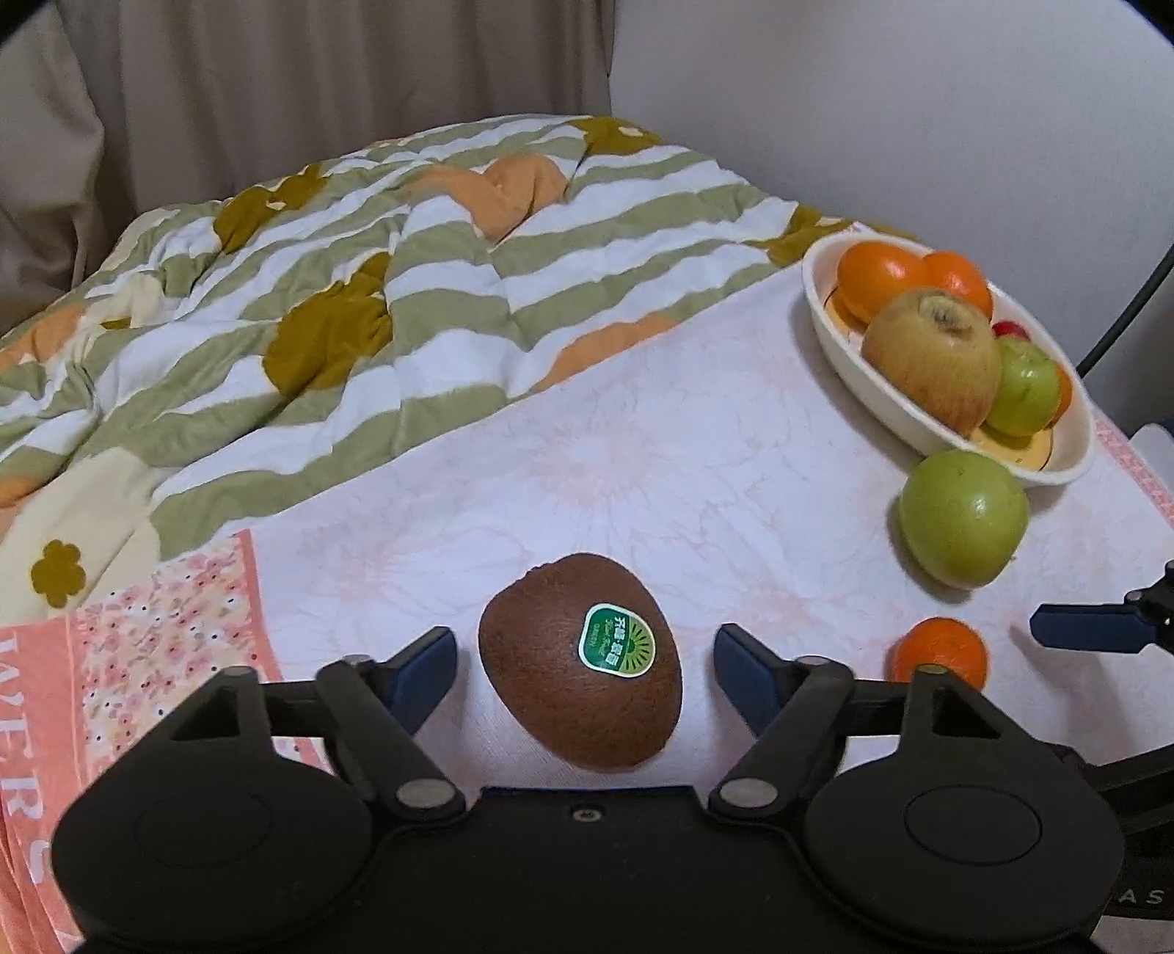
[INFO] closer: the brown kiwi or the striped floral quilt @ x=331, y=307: brown kiwi
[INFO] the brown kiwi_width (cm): 5
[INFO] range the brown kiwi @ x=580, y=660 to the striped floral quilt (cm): 53
